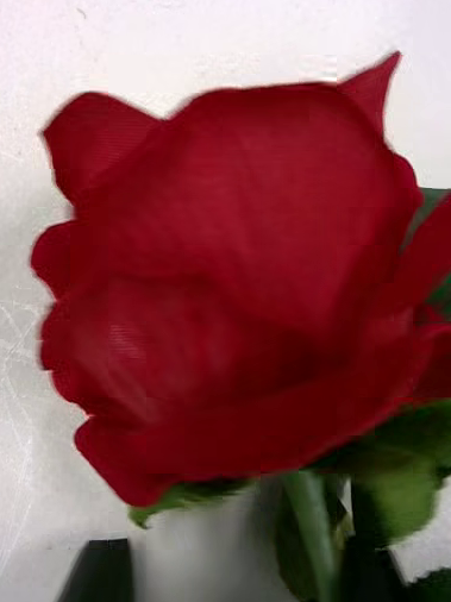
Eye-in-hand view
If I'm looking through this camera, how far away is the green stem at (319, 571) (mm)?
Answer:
Approximately 95 mm.
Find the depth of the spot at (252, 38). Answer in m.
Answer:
That's 0.135 m.
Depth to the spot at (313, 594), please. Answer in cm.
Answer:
10.0 cm.
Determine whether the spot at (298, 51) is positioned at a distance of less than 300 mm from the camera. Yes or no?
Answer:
Yes.
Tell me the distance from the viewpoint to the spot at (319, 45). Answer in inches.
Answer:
I'd say 5.5 in.
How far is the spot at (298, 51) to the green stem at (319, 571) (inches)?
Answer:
approx 5.4 in
